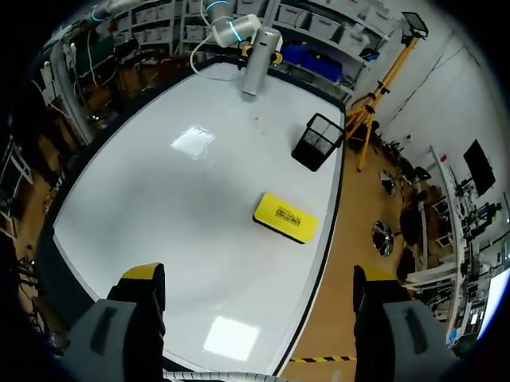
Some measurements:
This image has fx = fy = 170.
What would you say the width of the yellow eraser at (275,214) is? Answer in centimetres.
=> 5 centimetres
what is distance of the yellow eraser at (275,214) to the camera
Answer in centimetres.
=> 28 centimetres
